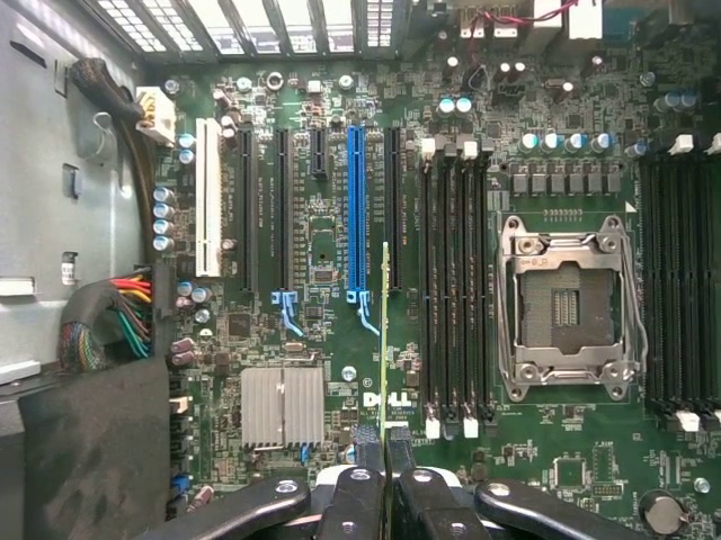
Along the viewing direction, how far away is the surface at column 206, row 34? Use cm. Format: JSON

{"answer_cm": 22.8}

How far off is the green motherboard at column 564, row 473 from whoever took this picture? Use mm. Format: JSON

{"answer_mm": 246}

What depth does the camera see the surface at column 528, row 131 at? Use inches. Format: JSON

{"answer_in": 9.9}

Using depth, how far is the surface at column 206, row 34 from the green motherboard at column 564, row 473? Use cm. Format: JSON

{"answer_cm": 30.6}

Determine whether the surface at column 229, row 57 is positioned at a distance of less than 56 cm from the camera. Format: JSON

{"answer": true}

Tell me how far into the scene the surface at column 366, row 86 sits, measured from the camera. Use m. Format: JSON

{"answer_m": 0.253}

